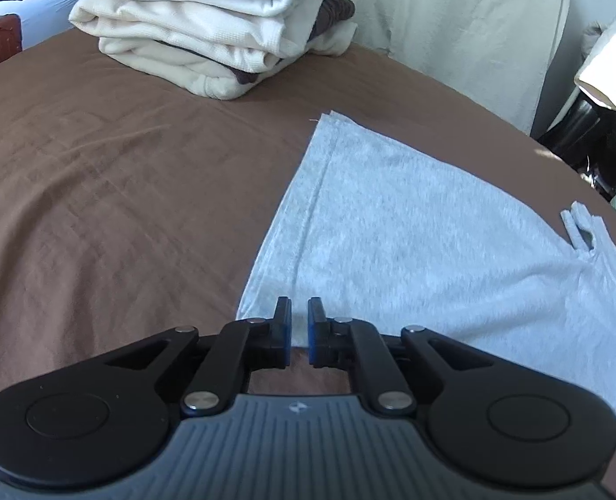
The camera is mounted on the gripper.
the point at <214, 174> depth ... 0.269 m.
the point at <402, 314> depth ... 0.231 m.
the point at <489, 3> depth ... 0.583 m.
